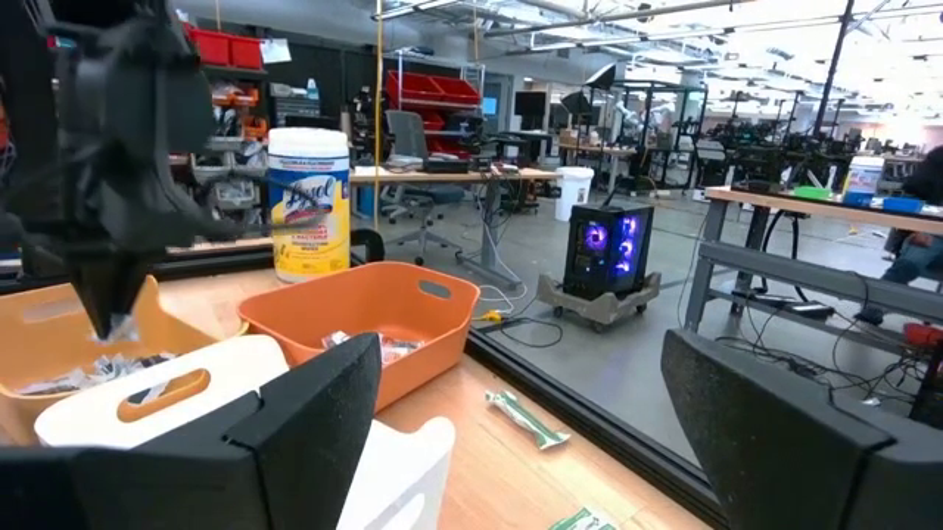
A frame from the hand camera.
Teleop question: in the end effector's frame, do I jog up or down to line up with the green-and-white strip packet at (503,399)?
down

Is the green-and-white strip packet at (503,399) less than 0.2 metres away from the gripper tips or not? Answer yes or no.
no

